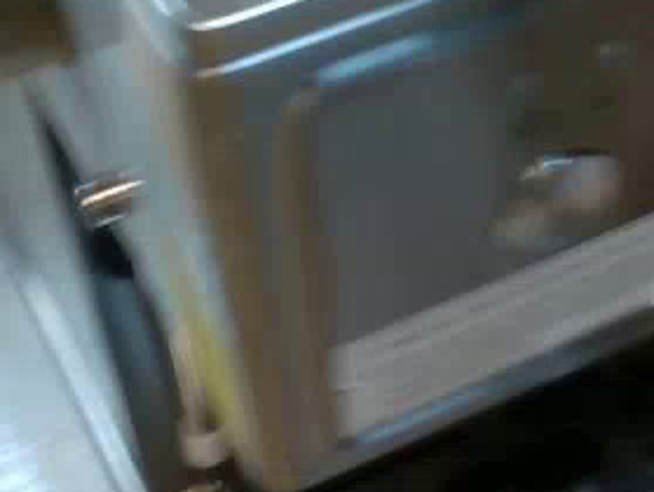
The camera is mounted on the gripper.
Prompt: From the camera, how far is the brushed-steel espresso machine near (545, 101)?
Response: 18.0 cm

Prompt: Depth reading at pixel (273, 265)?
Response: 18.1 cm

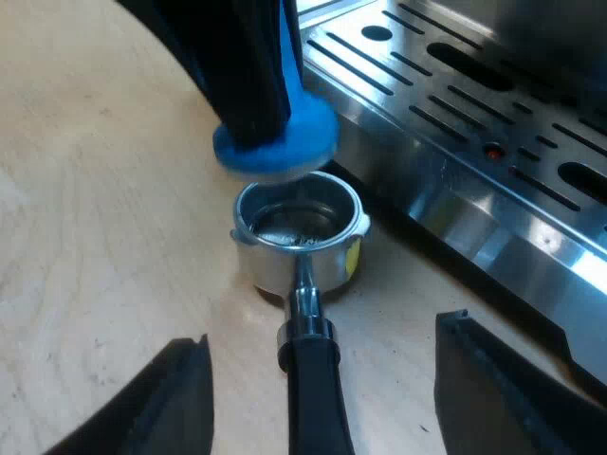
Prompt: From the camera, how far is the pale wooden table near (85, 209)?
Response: 31.1 cm

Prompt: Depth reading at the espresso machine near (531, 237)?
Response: 24.6 cm

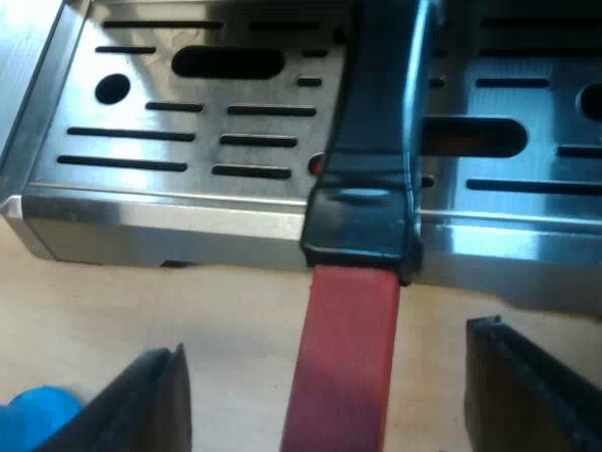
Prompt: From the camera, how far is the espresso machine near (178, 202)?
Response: 27.6 cm

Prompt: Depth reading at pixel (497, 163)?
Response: 24.8 cm

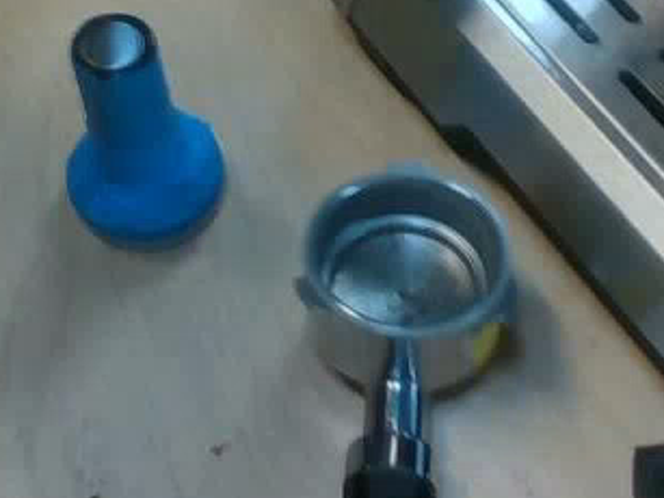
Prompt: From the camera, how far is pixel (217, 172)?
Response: 42.7 cm

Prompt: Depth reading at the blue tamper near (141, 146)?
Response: 40.0 cm

